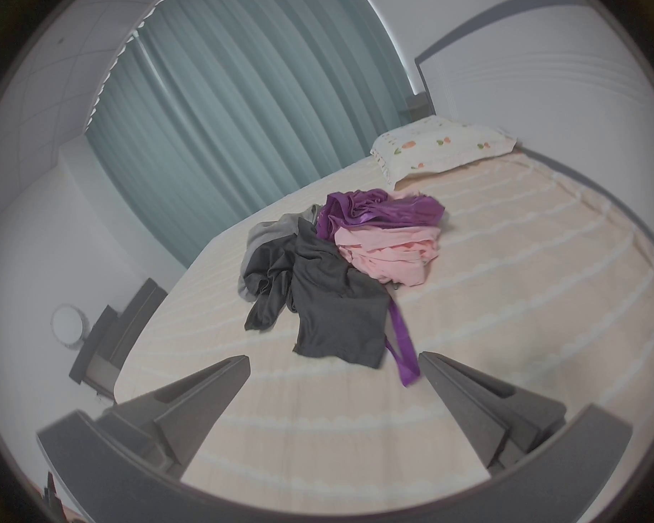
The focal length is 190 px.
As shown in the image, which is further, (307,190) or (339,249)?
(307,190)

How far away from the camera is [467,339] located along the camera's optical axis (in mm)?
174

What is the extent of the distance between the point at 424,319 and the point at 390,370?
3.16 inches

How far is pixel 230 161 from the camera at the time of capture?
4.598 ft

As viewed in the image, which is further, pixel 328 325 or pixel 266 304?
pixel 266 304

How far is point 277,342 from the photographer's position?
0.317 metres

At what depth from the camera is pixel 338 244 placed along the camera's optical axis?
0.328 m

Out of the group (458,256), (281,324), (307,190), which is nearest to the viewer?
(458,256)

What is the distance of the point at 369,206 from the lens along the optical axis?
0.330m

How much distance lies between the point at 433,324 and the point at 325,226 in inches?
9.37

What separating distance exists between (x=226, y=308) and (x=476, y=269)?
59.5 cm

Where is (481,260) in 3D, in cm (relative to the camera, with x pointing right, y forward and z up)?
(23.8, 23.3, 0.3)

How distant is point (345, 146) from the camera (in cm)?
128.8

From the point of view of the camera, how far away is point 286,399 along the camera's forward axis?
8.87 inches

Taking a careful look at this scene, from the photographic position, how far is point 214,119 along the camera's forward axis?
3.784ft

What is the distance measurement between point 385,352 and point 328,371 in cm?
8.3

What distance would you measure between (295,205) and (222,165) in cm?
108.5

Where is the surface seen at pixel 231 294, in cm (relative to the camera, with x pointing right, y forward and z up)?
(-30.2, 54.4, -10.2)

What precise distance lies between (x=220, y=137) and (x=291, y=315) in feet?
5.525

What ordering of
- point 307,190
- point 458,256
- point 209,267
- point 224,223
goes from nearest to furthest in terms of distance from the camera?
point 458,256 → point 209,267 → point 307,190 → point 224,223

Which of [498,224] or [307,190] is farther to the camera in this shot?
[307,190]

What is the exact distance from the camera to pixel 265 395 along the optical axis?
0.244 m

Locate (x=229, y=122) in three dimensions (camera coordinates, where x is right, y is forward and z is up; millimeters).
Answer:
(-788, 1181, 1123)
